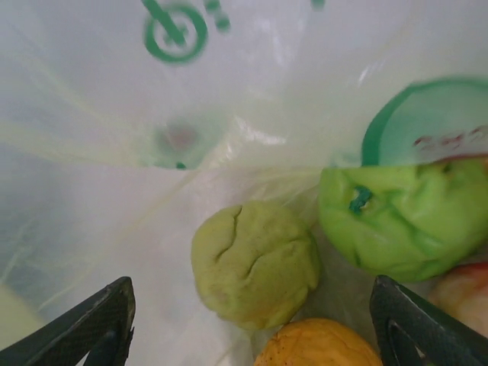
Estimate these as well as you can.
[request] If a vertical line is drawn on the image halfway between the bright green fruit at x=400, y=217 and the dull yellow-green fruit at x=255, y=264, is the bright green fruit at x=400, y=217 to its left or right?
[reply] Right
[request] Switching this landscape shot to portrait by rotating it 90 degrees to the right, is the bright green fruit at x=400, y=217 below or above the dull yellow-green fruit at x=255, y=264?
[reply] Below
